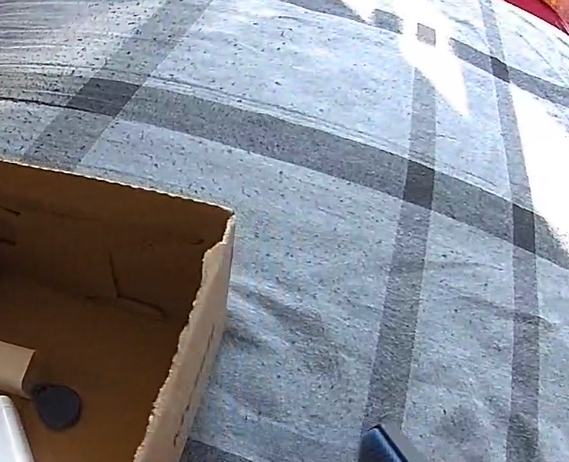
<question>Which one is less deep in the scene, point column 166, row 443 or point column 248, row 159?
(1) point column 166, row 443
(2) point column 248, row 159</question>
<answer>1</answer>
<question>For point column 326, row 333 and point column 274, row 113, whose distance to the camera is larger?
(1) point column 326, row 333
(2) point column 274, row 113</question>
<answer>2</answer>
<question>How far from the camera would you say point column 137, row 436 is?
(1) 467 mm
(2) 254 mm</question>
<answer>2</answer>
<question>How far does point column 248, row 159 sit from point column 166, row 443?
(1) 276 mm
(2) 450 mm
(3) 734 mm
(4) 169 mm</question>
<answer>1</answer>
<question>Estimate how far from the lens point column 230, row 305 is.
(1) 195 mm
(2) 318 mm</question>
<answer>2</answer>
<question>Give an estimate of the distance between point column 326, row 333 and point column 274, row 113.
(1) 229 mm
(2) 37 mm
(3) 68 mm
(4) 125 mm</question>
<answer>1</answer>
<question>what is distance between point column 137, row 436 and point column 230, row 305
(1) 172 mm
(2) 107 mm
(3) 67 mm</question>
<answer>2</answer>
